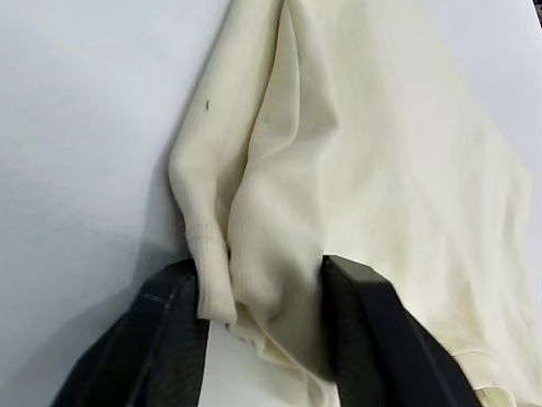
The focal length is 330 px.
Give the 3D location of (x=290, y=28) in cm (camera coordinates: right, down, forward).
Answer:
(0.7, -5.9, 12.1)

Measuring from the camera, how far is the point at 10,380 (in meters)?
0.066

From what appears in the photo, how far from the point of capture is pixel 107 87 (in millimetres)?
87

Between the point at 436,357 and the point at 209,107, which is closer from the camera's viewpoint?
the point at 436,357

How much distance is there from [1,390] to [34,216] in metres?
0.037

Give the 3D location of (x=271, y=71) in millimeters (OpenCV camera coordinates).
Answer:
(0, -43, 115)

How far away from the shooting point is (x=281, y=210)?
86mm

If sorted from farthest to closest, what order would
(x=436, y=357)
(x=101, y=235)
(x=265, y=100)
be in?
(x=265, y=100), (x=101, y=235), (x=436, y=357)

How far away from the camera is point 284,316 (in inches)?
3.09

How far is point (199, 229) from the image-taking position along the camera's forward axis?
8.2 centimetres

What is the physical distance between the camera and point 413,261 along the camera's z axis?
0.152 metres

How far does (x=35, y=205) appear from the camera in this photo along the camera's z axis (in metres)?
0.073

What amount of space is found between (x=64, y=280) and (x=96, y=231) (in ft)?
0.042

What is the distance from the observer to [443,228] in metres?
0.173

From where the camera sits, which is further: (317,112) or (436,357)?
(317,112)

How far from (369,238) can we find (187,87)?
8.6 centimetres

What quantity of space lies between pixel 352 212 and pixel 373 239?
0.061ft

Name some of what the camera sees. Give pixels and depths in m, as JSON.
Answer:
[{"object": "T-shirt", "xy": [382, 146], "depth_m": 0.141}]
